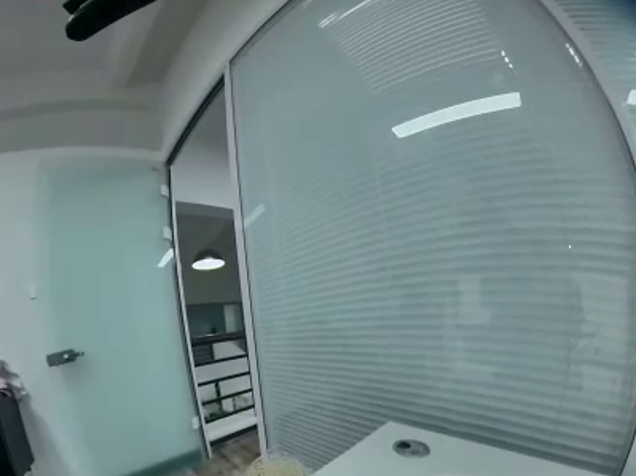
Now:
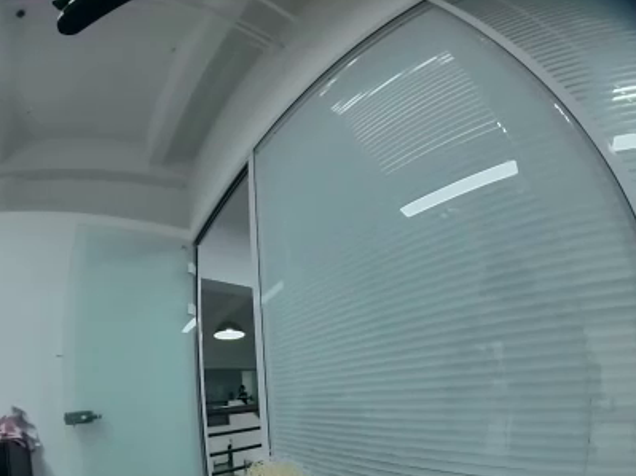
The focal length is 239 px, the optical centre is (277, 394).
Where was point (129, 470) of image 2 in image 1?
[119, 405]
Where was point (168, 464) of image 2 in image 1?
[156, 400]
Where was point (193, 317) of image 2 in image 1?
[170, 245]
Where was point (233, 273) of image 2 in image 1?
[211, 193]
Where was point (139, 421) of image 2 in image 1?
[123, 354]
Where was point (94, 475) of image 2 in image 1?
[85, 414]
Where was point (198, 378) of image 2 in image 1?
[179, 305]
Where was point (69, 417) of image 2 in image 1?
[51, 359]
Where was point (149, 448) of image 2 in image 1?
[135, 380]
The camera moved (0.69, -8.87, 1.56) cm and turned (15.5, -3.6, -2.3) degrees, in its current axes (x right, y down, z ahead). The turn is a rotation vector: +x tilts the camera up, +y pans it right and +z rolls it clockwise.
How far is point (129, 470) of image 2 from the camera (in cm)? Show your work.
In image 1: (119, 405)
Lens distortion: too large to triangulate
Depth by eye ≈ 140.3 cm
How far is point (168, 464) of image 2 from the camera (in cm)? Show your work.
In image 1: (156, 400)
Lens distortion: too large to triangulate
Depth by eye ≈ 154.8 cm
